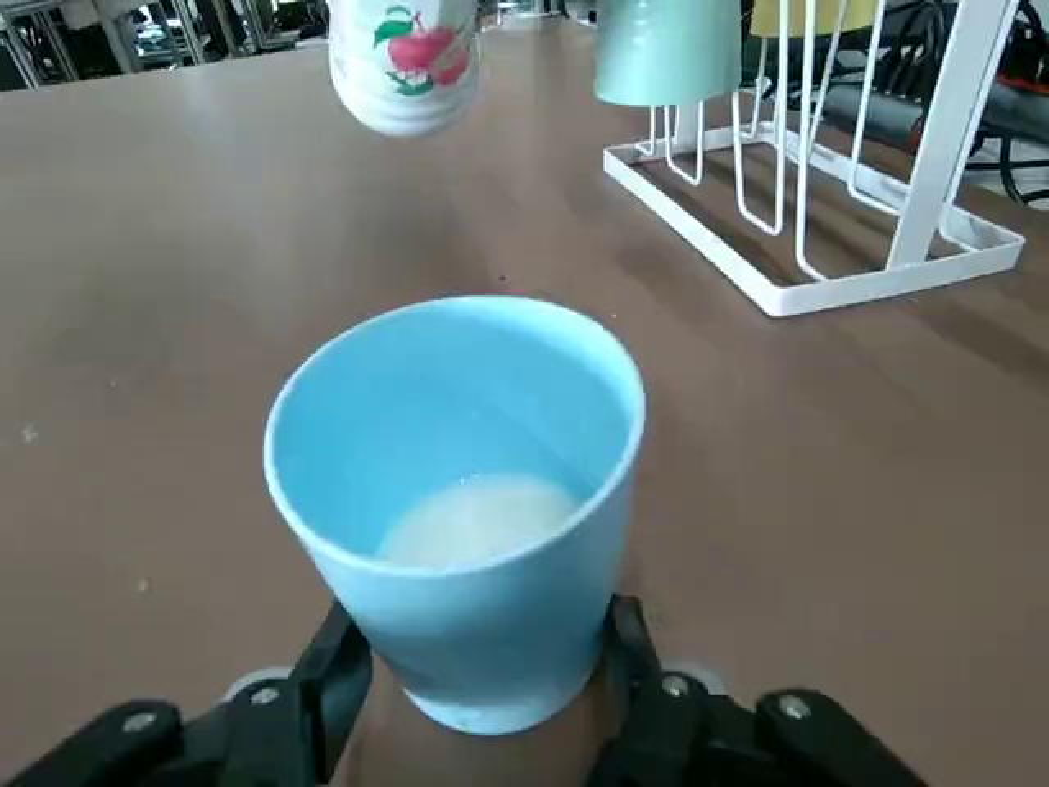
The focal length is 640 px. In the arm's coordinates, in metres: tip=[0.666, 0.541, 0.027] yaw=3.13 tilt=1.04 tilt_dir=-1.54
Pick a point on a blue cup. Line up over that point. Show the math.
Blue cup: pixel (476, 510)
Where the gripper would land: (500, 662)
Offset right in the image ≈ -0.003 m
Offset up in the image ≈ 0.020 m
Image right, in the arm's axes = (cos(yaw), sin(yaw)) = (cos(3.13), sin(3.13)) = (-1.000, 0.012)
Image up, in the arm's axes = (-sin(yaw), cos(yaw)) = (-0.012, -1.000)
Move = offset right × image right + offset up × image up = -0.003 × (-1.000, 0.012) + 0.020 × (-0.012, -1.000) = (0.003, -0.020) m
New position = tip + move = (0.666, 0.541) + (0.003, -0.020) = (0.669, 0.521) m
Length of the move = √(0.003² + (-0.020)²) = 0.02022 m
Lined up before moving (within 0.02 m)? 0.02022 ≥ 0.02, so no
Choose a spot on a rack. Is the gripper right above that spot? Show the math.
Rack: pixel (820, 213)
Where the gripper would land: (500, 662)
Offset right in the image ≈ 0.178 m
Offset up in the image ≈ 0.266 m
Image right, in the arm's axes = (cos(yaw), sin(yaw)) = (cos(3.13), sin(3.13)) = (-1.000, 0.012)
Image up, in the arm's axes = (-sin(yaw), cos(yaw)) = (-0.012, -1.000)
Move = offset right × image right + offset up × image up = 0.178 × (-1.000, 0.012) + 0.266 × (-0.012, -1.000) = (-0.181, -0.264) m
New position = tip + move = (0.666, 0.541) + (-0.181, -0.264) = (0.485, 0.277) m
Length of the move = √((-0.181)² + (-0.264)²) = 0.320 m
Lined up (within 0.02 m)? 0.320 ≥ 0.02, so no
